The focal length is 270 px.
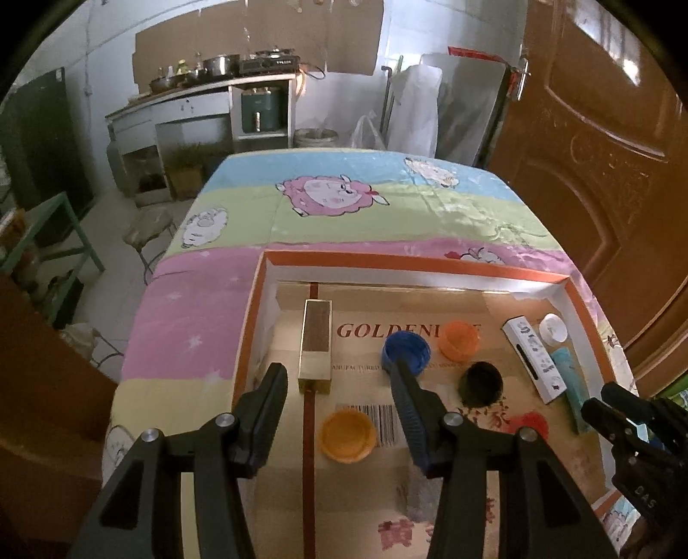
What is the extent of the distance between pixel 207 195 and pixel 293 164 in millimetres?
139

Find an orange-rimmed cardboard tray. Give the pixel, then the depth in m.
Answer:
(258, 301), 0.166 m

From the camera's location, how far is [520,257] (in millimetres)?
264

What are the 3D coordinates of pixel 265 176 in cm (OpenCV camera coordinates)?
(-10.6, -17.3, 32.9)

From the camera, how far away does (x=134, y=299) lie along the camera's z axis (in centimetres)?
93.4

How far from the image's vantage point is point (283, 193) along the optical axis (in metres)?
0.299

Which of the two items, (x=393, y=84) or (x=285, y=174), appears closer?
(x=285, y=174)

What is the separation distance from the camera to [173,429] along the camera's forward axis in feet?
0.409

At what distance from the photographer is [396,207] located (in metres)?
0.292

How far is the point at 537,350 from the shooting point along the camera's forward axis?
16.4cm

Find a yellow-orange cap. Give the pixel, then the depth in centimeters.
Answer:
[348, 435], 12.6 centimeters

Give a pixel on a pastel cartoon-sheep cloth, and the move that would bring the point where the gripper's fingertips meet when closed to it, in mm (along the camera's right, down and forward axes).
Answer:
[336,198], offset (-6, -156, 165)

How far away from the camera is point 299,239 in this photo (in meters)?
0.243

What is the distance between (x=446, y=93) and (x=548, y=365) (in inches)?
67.08

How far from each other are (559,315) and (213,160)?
70.39 inches

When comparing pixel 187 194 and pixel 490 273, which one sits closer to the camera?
pixel 490 273

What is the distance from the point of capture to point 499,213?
1.078ft

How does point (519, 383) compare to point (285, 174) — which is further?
point (285, 174)

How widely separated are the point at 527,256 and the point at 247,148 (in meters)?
1.542

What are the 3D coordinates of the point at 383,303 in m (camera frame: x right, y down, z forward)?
(0.032, 0.002, 0.198)
